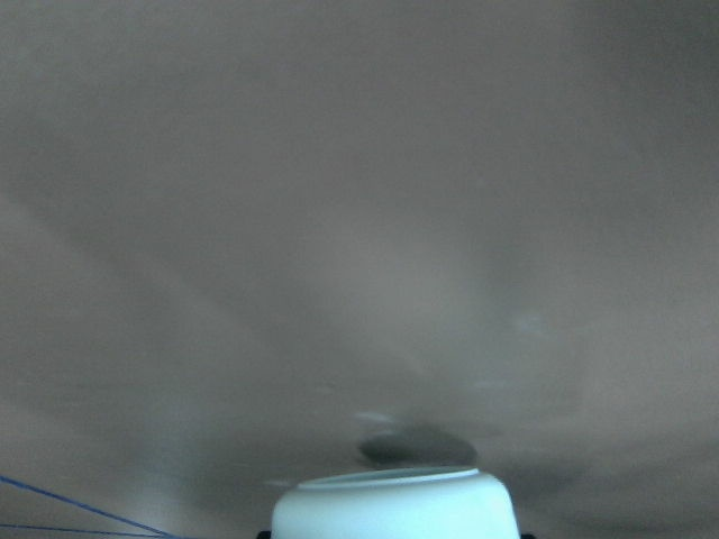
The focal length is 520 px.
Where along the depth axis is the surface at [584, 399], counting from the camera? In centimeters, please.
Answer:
10.8 cm
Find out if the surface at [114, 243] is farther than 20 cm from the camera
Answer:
No
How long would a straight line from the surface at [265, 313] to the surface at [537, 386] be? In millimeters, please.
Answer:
56 mm
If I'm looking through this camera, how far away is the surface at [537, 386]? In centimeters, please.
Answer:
10.5 cm
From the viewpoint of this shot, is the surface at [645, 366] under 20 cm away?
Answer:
Yes
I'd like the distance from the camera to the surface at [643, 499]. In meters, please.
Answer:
0.165 m
